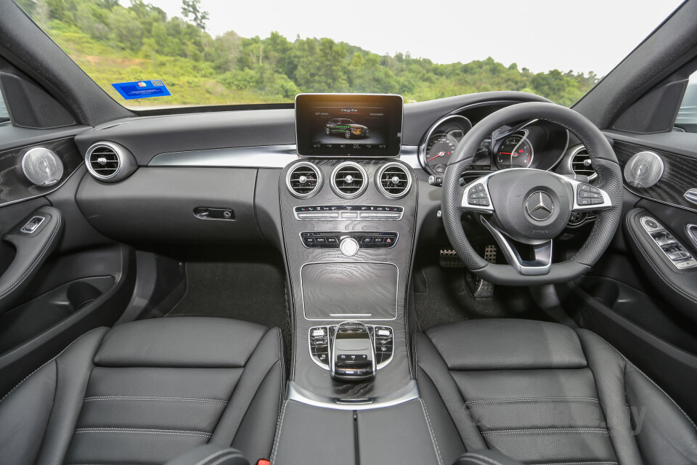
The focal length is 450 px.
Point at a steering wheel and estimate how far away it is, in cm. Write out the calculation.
Pixel: (533, 202)
Edge pixels: (451, 243), (616, 161)
Apparent size = sqrt((616 - 451)^2 + (243 - 161)^2) = 184 px
True size ≈ 34.6 cm
Depth = focal length * true size / apparent size = 450 * 34.6 / 184 = 84.6 cm
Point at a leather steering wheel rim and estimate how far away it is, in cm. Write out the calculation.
Pixel: (598, 164)
Edge pixels: (454, 248), (610, 145)
Apparent size = sqrt((610 - 454)^2 + (248 - 145)^2) = 187 px
True size ≈ 35.2 cm
Depth = focal length * true size / apparent size = 450 * 35.2 / 187 = 84.7 cm
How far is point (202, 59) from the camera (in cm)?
118.0
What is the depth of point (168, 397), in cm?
85.4
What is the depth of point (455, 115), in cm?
110.9
